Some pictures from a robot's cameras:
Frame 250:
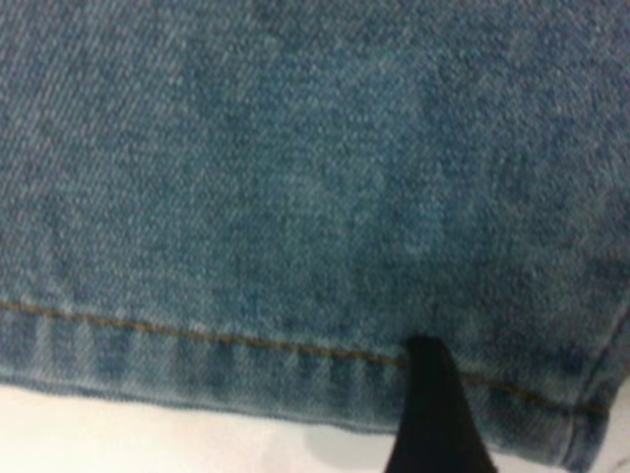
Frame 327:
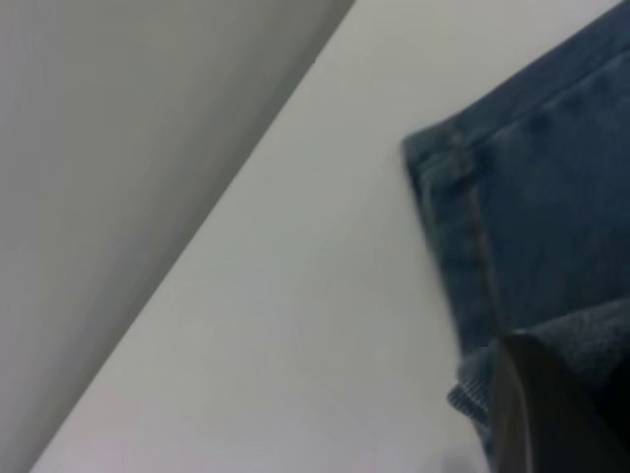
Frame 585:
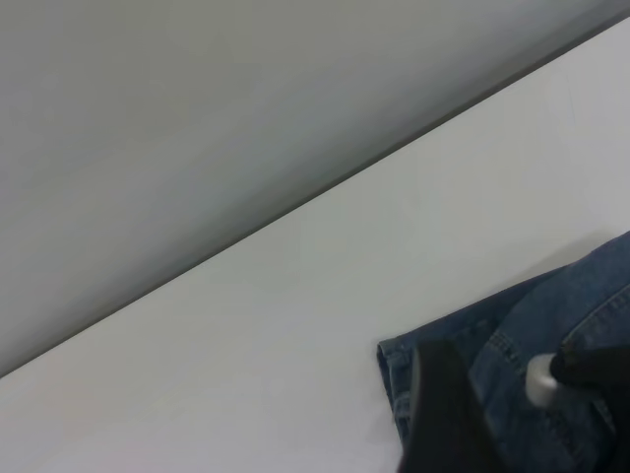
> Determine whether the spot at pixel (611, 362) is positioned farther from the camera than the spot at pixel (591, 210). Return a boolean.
False
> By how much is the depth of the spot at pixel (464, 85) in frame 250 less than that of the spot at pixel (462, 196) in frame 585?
35.8 cm
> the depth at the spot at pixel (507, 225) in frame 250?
10.0 cm
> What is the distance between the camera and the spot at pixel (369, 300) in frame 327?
22.7 cm
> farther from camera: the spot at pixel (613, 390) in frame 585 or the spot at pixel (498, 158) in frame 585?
The spot at pixel (498, 158) in frame 585
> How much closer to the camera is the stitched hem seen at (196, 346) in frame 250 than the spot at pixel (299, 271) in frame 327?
14.2 cm
